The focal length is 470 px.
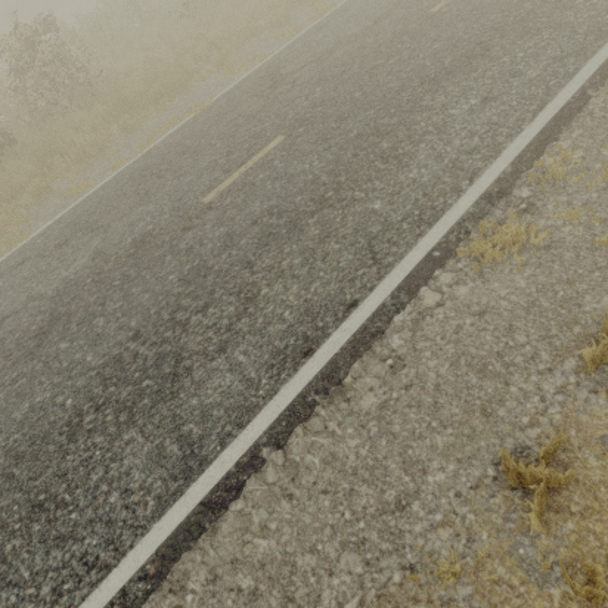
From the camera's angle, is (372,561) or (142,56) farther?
(142,56)

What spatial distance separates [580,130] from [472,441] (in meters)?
4.12

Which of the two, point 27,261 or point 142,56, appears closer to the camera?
point 27,261

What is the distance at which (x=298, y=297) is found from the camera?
518 cm

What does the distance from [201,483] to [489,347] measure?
279 cm

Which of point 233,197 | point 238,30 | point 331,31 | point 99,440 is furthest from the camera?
point 238,30

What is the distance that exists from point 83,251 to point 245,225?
3.07m

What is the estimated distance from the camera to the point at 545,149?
18.0ft

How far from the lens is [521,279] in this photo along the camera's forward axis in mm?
4490

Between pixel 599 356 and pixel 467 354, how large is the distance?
1009 millimetres

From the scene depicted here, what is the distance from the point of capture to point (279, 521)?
388 cm

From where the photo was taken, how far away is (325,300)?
5.03m

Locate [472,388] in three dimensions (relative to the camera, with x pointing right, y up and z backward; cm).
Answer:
(142, -71, -398)

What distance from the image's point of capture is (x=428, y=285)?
15.9 ft

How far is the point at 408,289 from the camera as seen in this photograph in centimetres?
482

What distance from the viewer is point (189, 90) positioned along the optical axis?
39.5 feet

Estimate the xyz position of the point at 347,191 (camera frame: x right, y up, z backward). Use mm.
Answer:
(571, 1480, -6088)

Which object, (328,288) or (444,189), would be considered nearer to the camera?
(328,288)

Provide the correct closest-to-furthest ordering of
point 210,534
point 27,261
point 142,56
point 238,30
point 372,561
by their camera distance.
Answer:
point 372,561 → point 210,534 → point 27,261 → point 238,30 → point 142,56

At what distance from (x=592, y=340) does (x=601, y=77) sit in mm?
4269

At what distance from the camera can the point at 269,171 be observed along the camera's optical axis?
23.3 feet

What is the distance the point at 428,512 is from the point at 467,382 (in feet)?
3.66

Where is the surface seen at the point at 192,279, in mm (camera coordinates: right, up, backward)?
(-1417, 323, -6035)
